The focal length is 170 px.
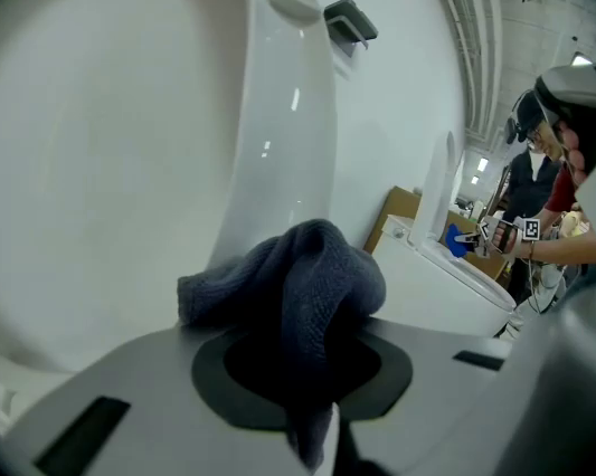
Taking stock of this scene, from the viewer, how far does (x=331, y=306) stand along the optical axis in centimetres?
7.1

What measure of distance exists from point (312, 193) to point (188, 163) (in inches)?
15.96

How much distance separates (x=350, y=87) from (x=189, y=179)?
60.1 cm

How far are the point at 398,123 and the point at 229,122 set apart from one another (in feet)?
2.889

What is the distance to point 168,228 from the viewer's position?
13.30 inches

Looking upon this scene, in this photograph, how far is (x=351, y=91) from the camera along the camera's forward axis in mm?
462

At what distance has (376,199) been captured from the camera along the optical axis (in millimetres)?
942

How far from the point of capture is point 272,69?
0.994 ft

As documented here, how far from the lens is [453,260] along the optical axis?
63.1 cm

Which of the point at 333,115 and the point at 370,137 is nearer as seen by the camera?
the point at 333,115

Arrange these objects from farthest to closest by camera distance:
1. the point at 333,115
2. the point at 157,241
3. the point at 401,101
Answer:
the point at 401,101, the point at 333,115, the point at 157,241

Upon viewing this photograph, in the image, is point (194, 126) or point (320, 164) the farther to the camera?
point (320, 164)

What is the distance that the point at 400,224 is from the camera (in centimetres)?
63.7

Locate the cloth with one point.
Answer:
(298, 278)

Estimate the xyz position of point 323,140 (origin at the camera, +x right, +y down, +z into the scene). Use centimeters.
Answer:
(8.8, -33.0, 51.2)

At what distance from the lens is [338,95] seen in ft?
1.459

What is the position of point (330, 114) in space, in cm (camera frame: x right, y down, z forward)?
(10.9, -41.0, 47.3)

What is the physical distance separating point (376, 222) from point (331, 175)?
24.80 inches
